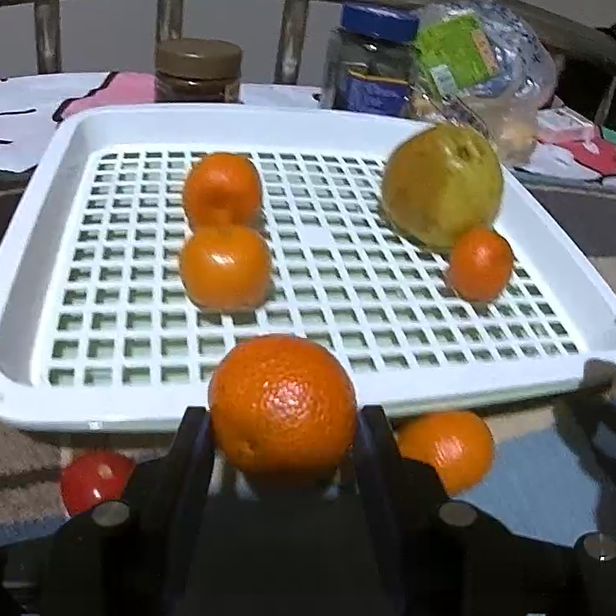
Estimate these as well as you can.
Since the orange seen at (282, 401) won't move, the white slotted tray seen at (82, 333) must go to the right in the image to meet it.
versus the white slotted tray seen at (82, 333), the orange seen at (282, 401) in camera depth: closer
